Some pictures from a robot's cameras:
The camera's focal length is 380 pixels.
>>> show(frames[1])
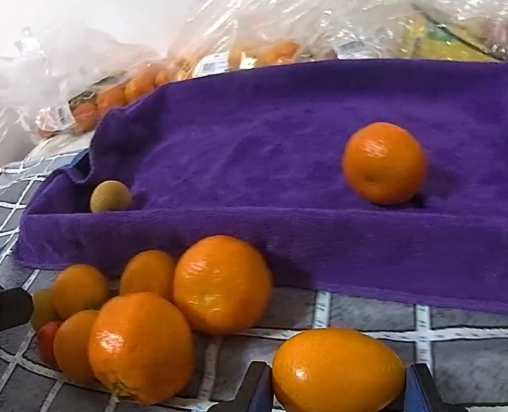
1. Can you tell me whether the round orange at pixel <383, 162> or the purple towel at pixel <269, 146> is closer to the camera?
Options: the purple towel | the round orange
the round orange
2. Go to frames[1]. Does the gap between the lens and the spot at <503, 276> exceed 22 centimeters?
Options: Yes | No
No
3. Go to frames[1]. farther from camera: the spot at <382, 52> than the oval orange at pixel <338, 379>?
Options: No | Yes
Yes
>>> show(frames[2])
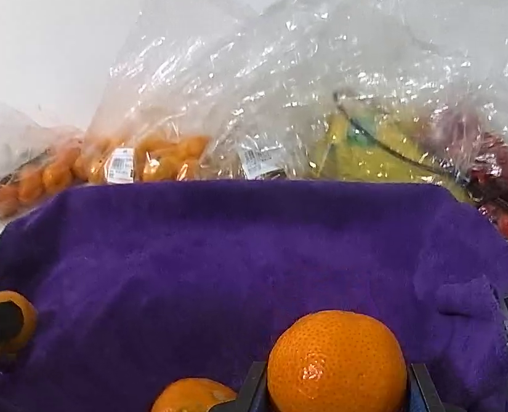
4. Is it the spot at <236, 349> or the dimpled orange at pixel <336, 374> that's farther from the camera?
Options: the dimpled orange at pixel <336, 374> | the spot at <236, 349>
the spot at <236, 349>
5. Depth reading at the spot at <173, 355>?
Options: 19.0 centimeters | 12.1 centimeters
19.0 centimeters
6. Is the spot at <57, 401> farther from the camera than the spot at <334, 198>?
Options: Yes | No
No
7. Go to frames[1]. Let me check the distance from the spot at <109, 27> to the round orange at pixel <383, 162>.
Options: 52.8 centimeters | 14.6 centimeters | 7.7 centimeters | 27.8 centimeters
52.8 centimeters
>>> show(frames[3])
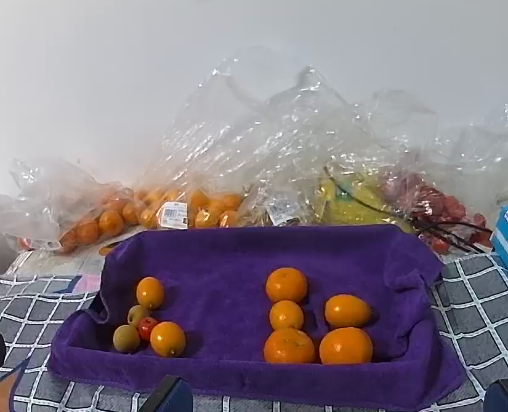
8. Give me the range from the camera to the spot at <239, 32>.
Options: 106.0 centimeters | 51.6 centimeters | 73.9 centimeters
51.6 centimeters
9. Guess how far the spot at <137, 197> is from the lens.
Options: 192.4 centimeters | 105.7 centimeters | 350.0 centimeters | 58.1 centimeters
58.1 centimeters
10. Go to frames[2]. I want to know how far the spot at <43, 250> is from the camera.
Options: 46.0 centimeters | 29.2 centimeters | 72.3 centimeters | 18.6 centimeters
29.2 centimeters
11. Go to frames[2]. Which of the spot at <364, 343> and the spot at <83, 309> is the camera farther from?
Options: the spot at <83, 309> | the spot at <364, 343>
the spot at <83, 309>
